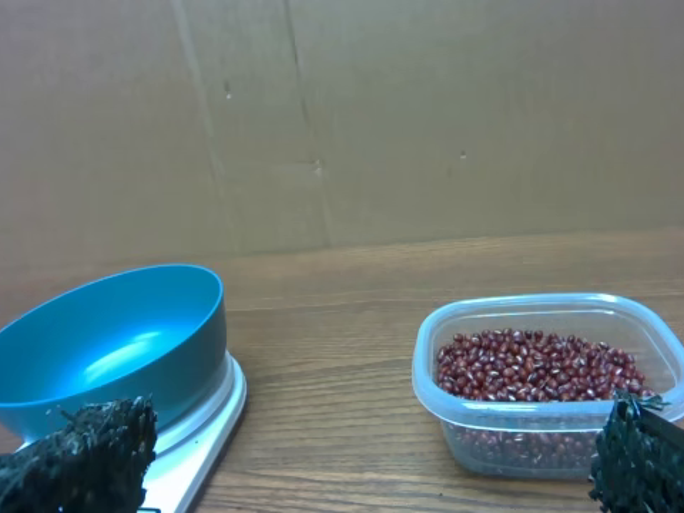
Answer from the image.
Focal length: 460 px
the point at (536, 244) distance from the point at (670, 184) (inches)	7.0
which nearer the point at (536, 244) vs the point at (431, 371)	point at (431, 371)
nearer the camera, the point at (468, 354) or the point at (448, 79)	point at (468, 354)
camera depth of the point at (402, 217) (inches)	24.5
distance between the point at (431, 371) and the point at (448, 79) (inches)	15.1
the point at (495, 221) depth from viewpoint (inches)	23.5
